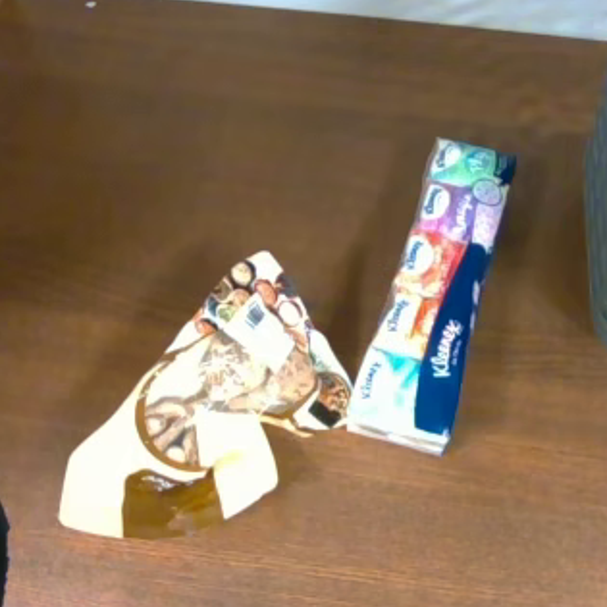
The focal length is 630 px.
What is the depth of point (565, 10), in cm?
67.4
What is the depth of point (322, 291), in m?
0.54
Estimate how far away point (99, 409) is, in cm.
48.9
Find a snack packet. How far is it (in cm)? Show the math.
Pixel: (170, 469)
Edge pixels: (122, 536), (308, 320)
Span in pixels = sqrt((308 - 122)^2 + (536 - 320)^2) = 285 px
True span: about 19.1 cm
Depth = focal length * true span / span in pixels = 630 * 19.1 / 285 = 42.2 cm
